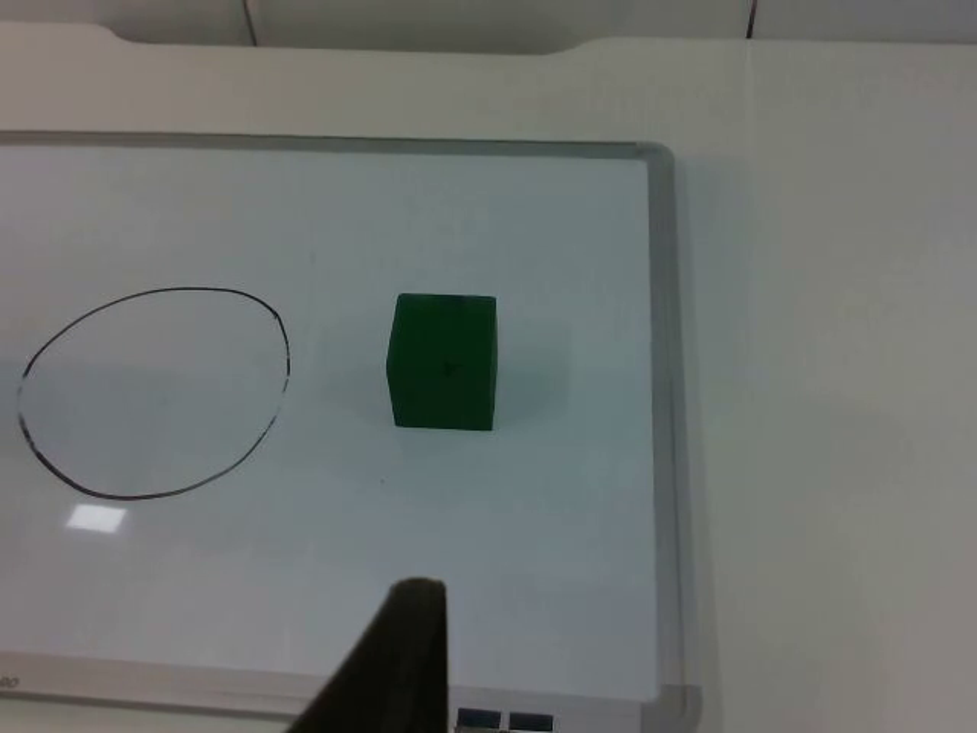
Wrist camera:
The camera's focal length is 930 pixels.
Q: How wide do my fingers need to spread to hold the green cube at (443, 355) (inches)?
A: 1.9
Q: So how far away from us is the circle at (154, 393) in this picture (inches)?
A: 19.3
Q: Estimate the camera's range to the green cube at (443, 355). Give it in inches.
A: 16.8
